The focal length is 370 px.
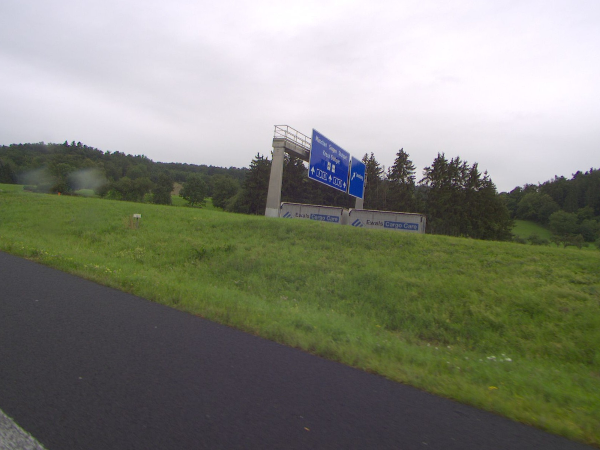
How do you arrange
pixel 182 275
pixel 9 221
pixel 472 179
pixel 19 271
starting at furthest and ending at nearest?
pixel 472 179 → pixel 9 221 → pixel 182 275 → pixel 19 271

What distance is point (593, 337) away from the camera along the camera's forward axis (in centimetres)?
639

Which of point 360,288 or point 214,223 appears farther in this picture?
point 214,223

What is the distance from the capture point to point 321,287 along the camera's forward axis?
30.0ft

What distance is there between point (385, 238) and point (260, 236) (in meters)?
5.02

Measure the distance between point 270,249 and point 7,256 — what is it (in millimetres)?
7067

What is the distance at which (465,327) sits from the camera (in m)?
7.14

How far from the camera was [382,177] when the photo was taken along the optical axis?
78.4m

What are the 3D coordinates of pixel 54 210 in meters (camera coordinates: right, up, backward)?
(-13.85, 0.79, -21.29)

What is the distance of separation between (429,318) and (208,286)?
4816 mm

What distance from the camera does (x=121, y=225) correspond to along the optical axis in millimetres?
16736

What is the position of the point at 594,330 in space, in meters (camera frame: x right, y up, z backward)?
(5.44, -1.86, -6.63)

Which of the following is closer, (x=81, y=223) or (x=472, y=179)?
(x=81, y=223)

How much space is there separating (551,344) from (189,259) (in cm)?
947

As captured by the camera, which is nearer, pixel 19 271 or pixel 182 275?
pixel 19 271

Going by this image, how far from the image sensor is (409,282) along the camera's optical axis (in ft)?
30.0

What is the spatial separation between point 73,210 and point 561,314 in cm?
2258

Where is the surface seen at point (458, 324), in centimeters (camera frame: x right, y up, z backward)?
(318, -192, -731)

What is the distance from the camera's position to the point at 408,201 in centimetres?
7843

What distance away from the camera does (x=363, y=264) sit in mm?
10886

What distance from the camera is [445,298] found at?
8.30 meters

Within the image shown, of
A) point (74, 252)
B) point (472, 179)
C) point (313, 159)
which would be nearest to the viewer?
point (74, 252)

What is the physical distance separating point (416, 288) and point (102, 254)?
1002cm
